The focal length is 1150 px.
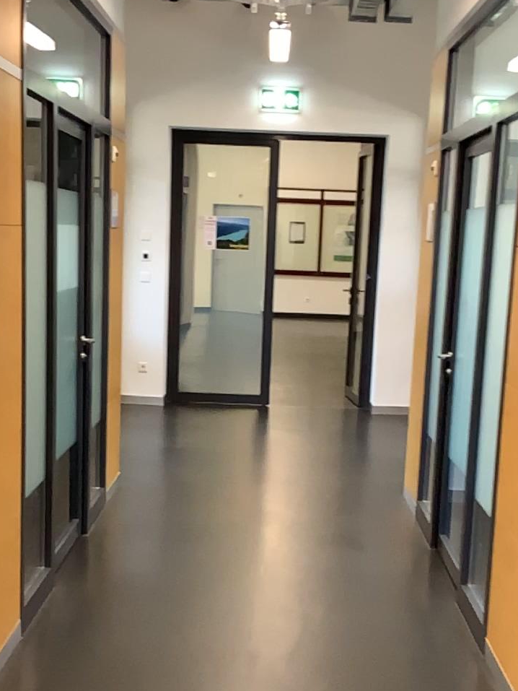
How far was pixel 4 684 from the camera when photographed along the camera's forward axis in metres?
3.85

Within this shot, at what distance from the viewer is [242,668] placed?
4094mm

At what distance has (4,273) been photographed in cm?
380

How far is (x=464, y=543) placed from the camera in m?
4.93

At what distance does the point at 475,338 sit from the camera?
4901 millimetres

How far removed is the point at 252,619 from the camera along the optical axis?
4.59m

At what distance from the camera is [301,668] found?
4110 mm
